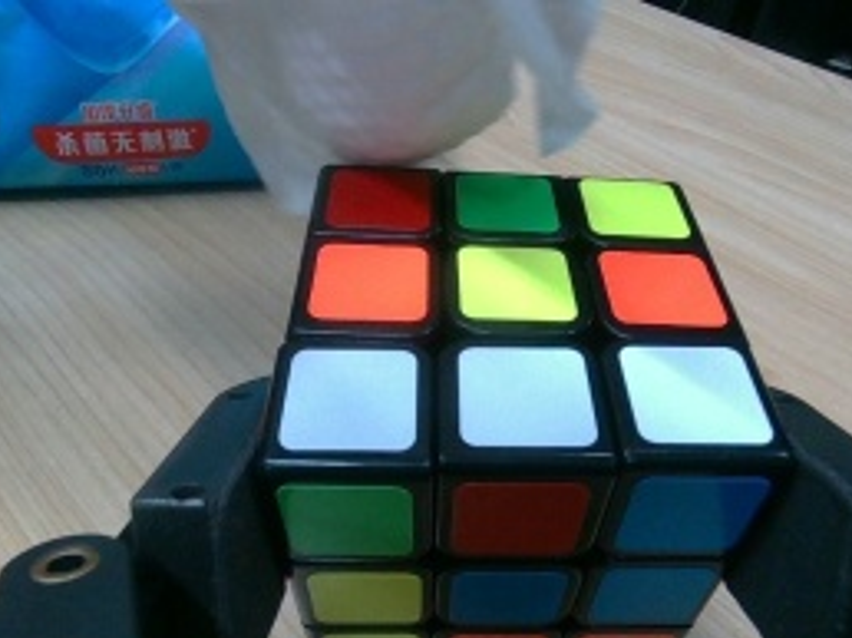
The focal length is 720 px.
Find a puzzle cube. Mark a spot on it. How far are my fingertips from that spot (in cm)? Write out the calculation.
Where the fingertips would meet: at (485, 438), depth ≈ 11.2 cm
Puzzle cube: at (523, 411), depth ≈ 7.6 cm
Forward = object depth - fingertip depth = 7.6 - 11.2 = -3.6 cm
Right of the fingertips ≈ 0.1 cm
Down from the fingertips ≈ -0.5 cm
Straight-line distance = √(forward² + right² + down²) = √((-3.6)² + 0.1² + (-0.5)²) = 3.6 cm
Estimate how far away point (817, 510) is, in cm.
7.3
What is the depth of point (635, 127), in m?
0.34
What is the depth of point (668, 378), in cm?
8.0
